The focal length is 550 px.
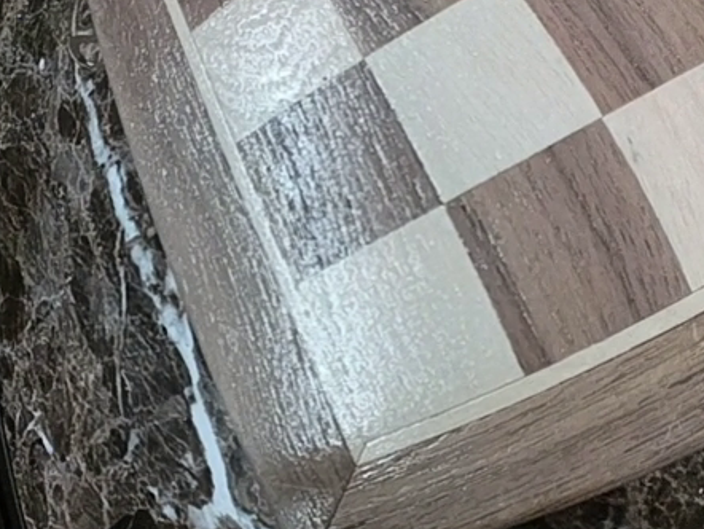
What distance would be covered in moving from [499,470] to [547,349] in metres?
0.022

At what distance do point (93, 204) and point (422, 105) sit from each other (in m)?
0.107

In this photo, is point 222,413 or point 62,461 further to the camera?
point 62,461

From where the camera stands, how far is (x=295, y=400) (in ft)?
0.321

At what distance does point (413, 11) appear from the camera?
0.307 feet

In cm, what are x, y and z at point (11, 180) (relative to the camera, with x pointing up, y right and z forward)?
(3.0, -12.1, 16.7)

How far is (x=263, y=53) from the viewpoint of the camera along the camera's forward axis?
103mm

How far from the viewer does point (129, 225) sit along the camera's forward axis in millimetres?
145

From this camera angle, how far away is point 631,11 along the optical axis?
0.081 metres

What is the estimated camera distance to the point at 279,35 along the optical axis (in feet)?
0.336

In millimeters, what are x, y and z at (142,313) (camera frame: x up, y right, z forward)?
(-13, -57, 141)

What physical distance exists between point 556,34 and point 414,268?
0.159ft

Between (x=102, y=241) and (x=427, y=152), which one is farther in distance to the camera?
(x=102, y=241)

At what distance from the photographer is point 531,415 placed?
84mm

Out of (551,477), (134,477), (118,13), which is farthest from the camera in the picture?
(134,477)

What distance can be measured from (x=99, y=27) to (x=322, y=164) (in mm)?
77

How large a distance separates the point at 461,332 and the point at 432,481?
0.087ft

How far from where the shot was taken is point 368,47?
0.096 metres

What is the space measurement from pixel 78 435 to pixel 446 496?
0.121 metres

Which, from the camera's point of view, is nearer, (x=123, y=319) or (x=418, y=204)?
(x=418, y=204)

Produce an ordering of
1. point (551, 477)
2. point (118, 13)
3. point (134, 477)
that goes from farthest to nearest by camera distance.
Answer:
point (134, 477)
point (118, 13)
point (551, 477)

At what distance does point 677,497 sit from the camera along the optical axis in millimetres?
92

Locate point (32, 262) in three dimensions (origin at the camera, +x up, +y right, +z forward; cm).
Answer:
(0.1, -10.6, 16.1)
